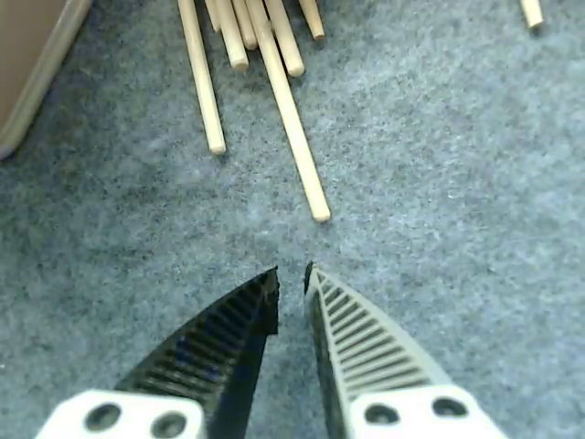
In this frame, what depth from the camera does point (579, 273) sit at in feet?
0.402

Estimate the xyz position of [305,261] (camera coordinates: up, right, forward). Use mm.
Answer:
(-14, 5, 138)

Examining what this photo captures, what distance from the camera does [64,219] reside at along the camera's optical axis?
0.156 metres

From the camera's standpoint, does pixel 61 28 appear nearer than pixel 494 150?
No

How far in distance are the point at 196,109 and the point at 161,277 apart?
61 millimetres

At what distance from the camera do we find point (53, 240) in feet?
0.515

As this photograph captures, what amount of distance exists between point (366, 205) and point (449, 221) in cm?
2.6

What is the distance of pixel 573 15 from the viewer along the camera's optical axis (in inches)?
4.88

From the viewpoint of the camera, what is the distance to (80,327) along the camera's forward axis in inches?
6.04

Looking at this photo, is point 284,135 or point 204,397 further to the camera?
point 284,135

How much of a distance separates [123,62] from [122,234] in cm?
6.4

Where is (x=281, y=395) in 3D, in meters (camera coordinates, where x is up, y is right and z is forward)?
(-0.059, -0.004, 0.138)

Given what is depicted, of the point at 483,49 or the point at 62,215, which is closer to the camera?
the point at 483,49

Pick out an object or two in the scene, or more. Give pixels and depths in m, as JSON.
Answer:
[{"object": "wooden chopsticks", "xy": [291, 128], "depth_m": 0.137}]

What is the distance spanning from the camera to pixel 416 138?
0.436 ft

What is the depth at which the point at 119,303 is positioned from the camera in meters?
0.151

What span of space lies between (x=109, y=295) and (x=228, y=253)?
0.048 m

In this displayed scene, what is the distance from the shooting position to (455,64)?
13.1cm
